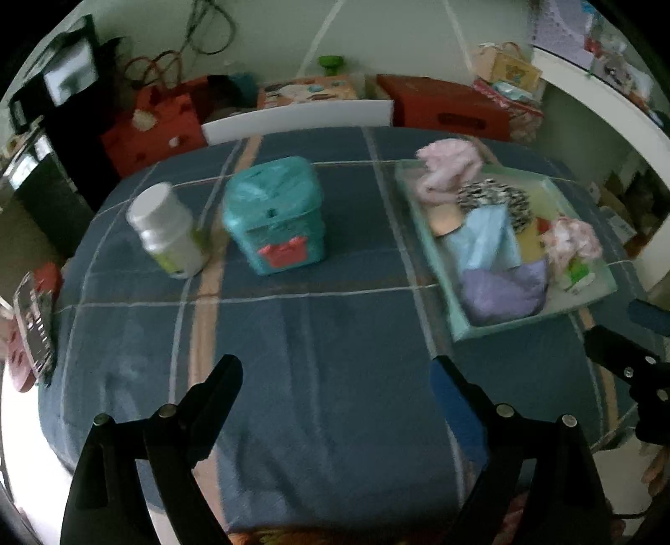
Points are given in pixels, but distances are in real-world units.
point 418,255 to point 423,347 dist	9.7 cm
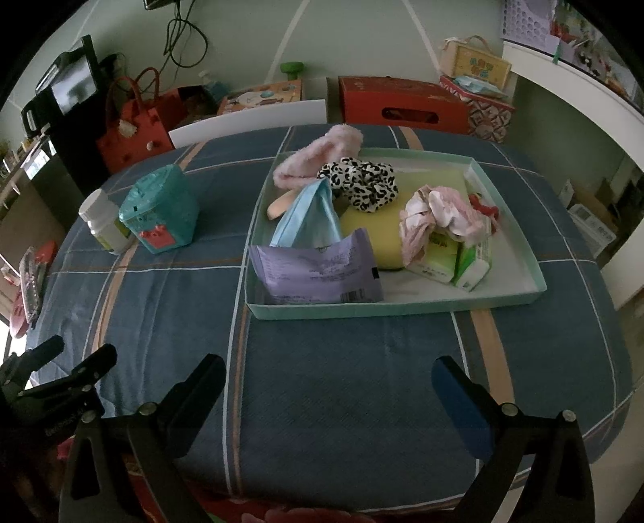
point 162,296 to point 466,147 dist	54.3 cm
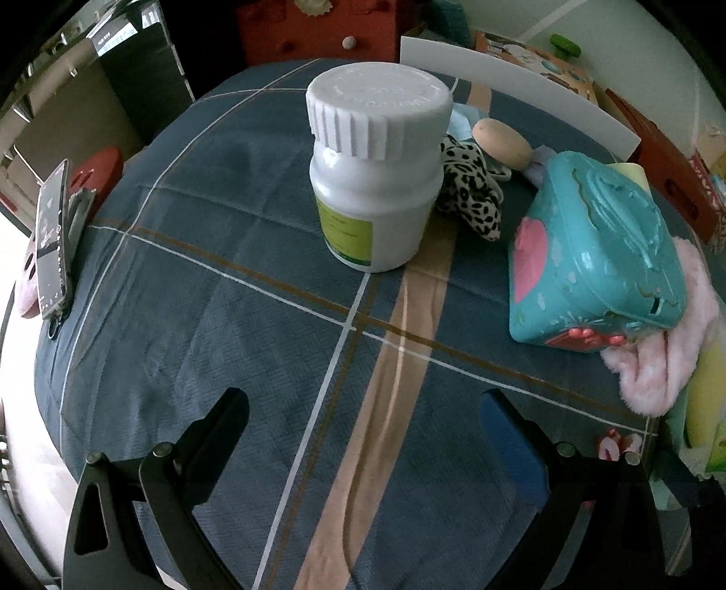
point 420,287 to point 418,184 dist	6.6 cm
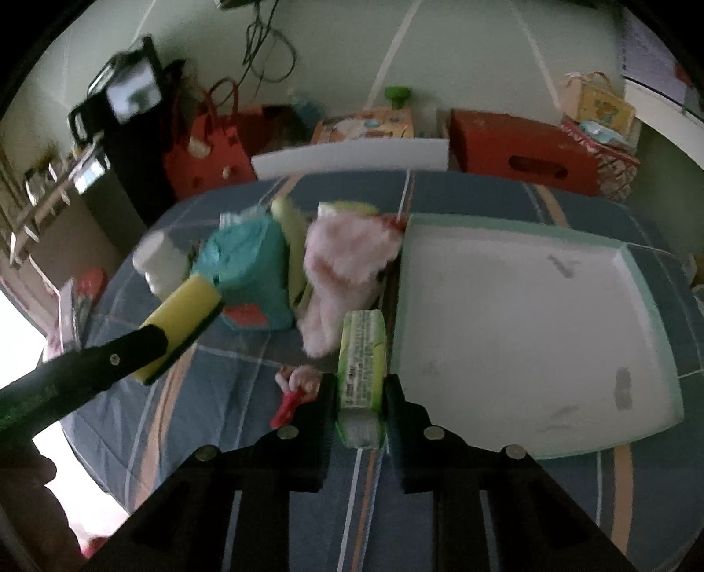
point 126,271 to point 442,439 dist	56.6 cm
